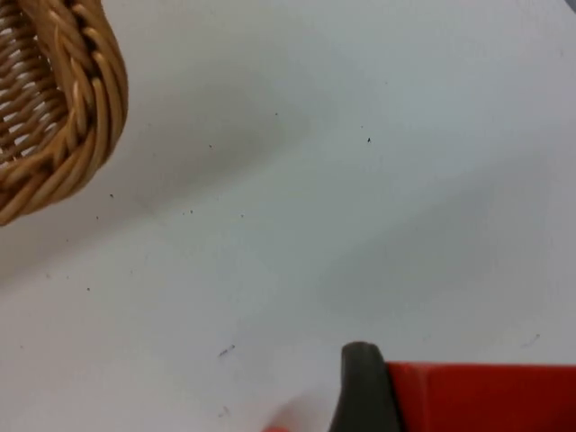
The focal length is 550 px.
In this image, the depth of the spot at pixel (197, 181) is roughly 0.384 metres.
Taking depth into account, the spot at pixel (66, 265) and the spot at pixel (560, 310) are 0.330 metres apart.
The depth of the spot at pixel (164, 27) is 0.411 metres.
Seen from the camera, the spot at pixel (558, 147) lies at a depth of 0.392 metres.
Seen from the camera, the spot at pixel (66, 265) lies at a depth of 0.370 metres.
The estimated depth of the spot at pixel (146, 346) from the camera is 0.359 metres.
